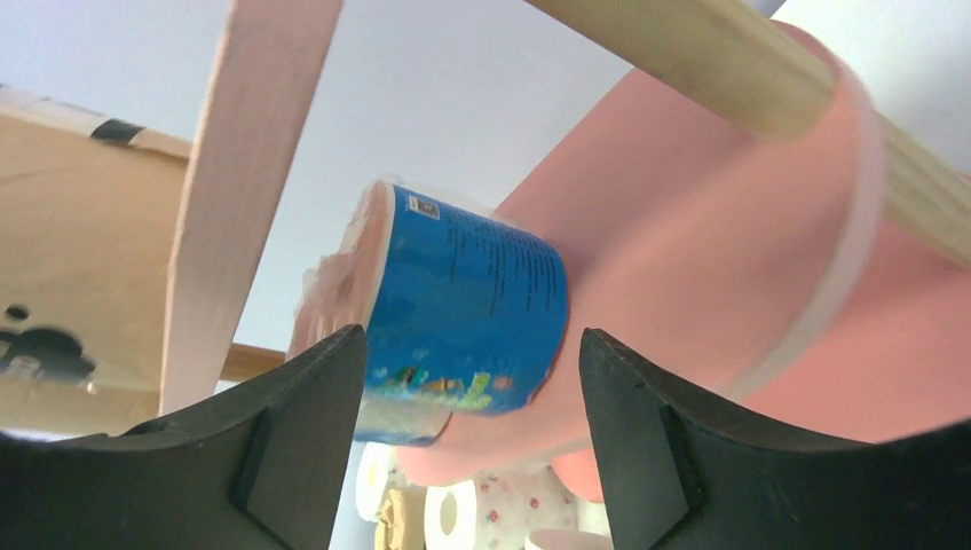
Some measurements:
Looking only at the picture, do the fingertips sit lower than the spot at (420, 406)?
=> no
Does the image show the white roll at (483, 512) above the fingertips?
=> no
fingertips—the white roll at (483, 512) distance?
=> approximately 34.6 centimeters
